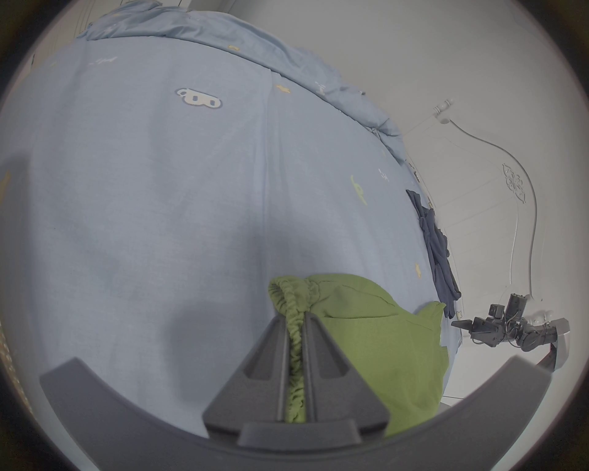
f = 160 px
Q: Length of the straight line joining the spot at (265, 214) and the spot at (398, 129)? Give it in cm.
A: Somewhere around 85.5 cm.
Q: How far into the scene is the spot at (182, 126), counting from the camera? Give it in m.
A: Approximately 0.098 m.
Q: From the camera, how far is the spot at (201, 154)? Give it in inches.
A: That's 4.0 in.
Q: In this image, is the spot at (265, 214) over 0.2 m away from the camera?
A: No
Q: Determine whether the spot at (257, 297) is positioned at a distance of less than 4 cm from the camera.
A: No
